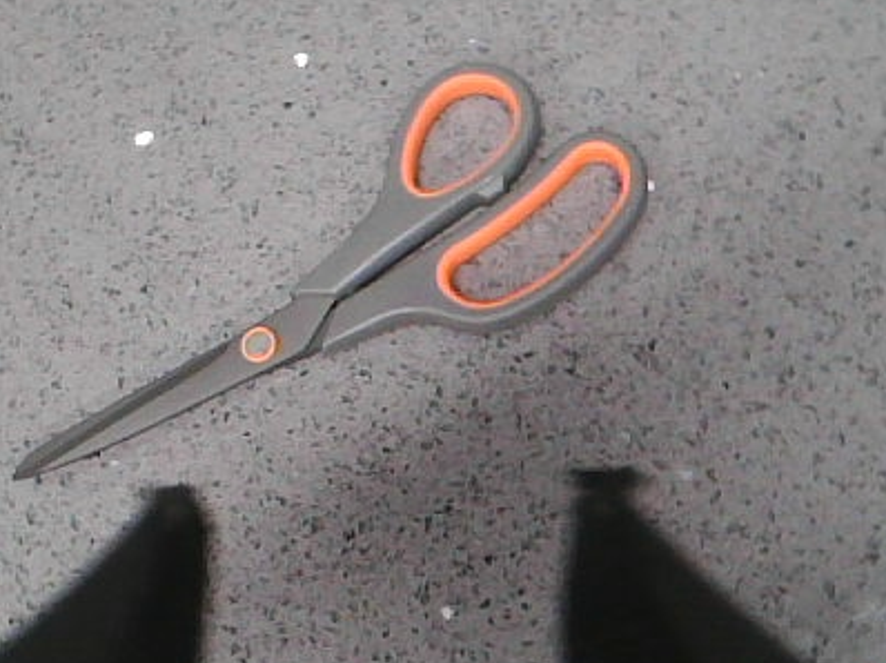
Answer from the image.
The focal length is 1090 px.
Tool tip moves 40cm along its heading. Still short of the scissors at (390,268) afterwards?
no

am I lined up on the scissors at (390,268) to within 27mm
no

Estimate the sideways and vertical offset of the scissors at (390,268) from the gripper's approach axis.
0.3cm to the right, 4.5cm down

